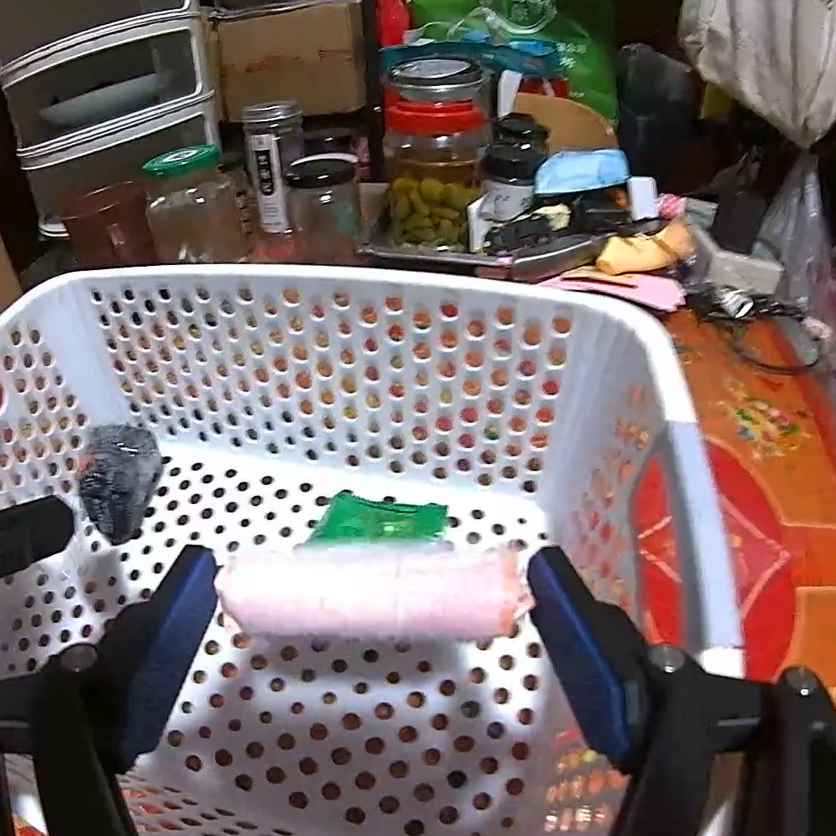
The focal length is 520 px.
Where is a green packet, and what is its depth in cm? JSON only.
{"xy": [382, 520], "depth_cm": 24.5}
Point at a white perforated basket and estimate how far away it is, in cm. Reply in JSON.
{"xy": [344, 282], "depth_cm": 21.0}
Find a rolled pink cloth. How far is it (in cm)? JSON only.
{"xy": [369, 594], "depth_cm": 11.0}
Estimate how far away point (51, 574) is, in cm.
23.4
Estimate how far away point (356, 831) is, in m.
0.147
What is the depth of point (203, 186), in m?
0.341
